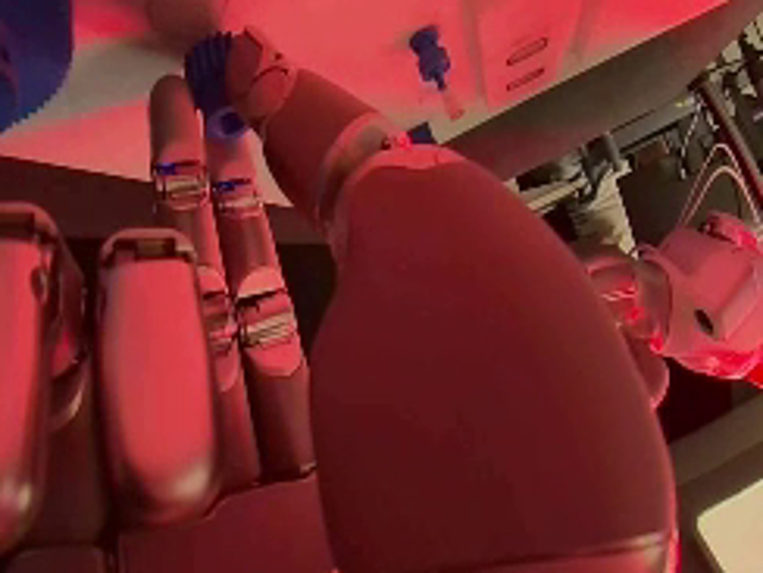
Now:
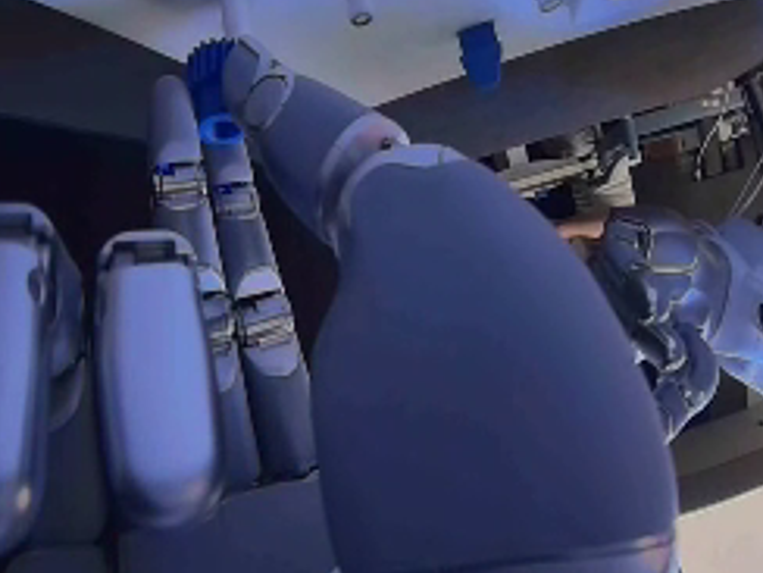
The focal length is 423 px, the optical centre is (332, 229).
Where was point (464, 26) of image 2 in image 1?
[405, 132]
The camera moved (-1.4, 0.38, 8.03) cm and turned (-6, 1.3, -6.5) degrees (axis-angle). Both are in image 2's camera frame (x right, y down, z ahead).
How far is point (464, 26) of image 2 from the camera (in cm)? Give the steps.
In image 1: (405, 132)
Lens distortion: too large to triangulate
Estimated depth: about 19.1 cm
